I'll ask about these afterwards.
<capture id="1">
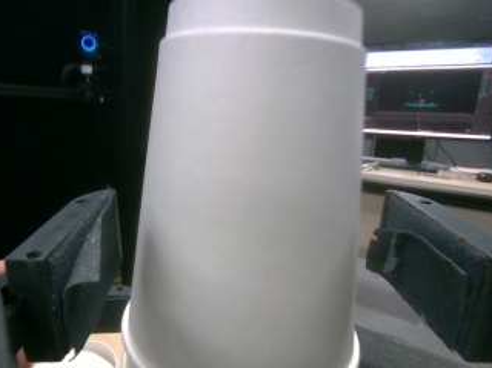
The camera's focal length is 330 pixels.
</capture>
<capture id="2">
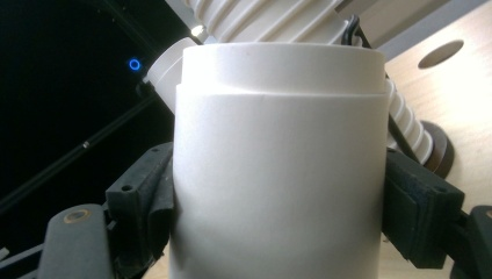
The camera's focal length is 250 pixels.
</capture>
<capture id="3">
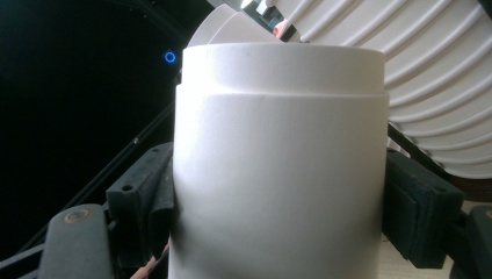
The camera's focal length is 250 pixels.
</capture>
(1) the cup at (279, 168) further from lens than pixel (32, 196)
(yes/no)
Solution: no
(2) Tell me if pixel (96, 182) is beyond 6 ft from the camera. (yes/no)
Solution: no
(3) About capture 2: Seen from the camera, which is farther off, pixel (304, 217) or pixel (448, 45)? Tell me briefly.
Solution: Pixel (448, 45), by depth.
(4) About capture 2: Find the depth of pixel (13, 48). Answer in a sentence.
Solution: Its depth is about 3.6 ft.
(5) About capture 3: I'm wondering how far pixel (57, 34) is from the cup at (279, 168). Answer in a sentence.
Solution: That's roughly 5.1 ft.
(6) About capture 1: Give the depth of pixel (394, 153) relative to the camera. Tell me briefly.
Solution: Estimated at 6.1 ft.
